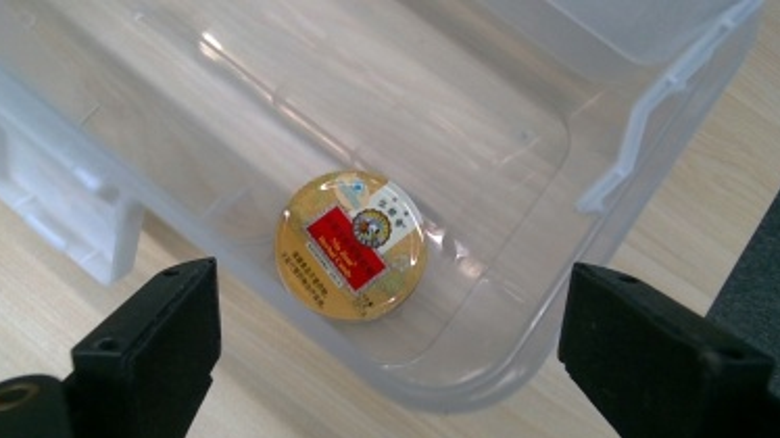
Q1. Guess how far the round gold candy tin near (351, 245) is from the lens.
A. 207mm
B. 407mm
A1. A

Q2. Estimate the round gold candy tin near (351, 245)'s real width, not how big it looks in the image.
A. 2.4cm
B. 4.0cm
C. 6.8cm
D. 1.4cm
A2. C

